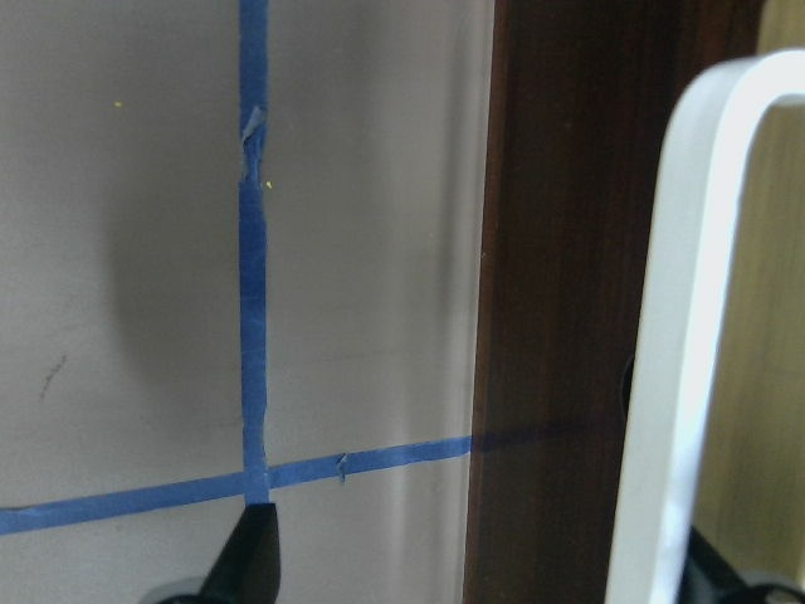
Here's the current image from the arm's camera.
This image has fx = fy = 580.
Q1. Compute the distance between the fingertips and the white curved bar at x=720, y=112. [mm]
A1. 117

